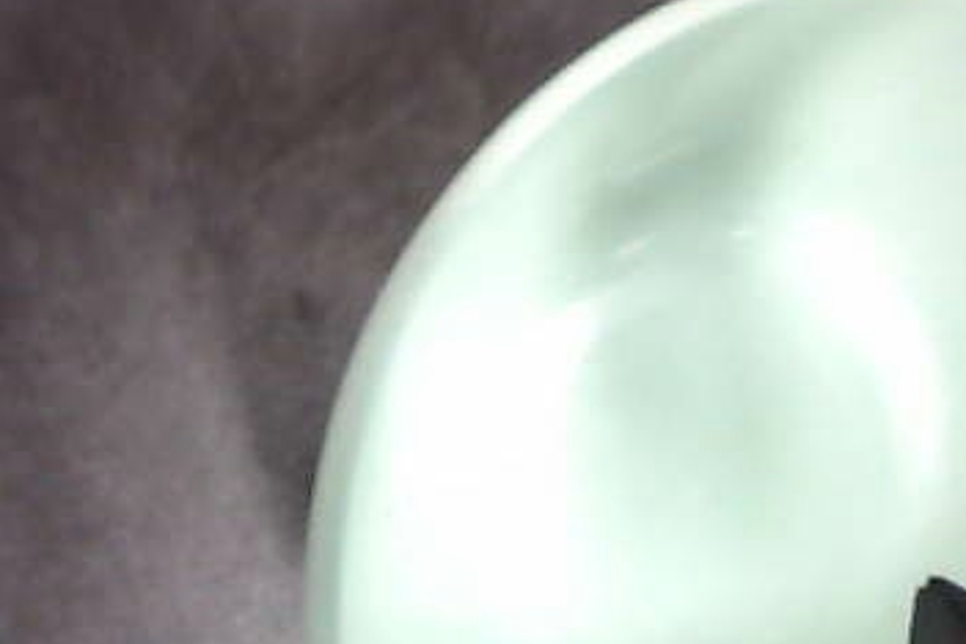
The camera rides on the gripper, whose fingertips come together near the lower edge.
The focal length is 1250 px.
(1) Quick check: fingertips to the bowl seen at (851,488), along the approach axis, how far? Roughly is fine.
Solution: It's 0.06 meters.
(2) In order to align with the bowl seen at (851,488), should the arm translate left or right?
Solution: It's right for the bowl seen at (851,488).
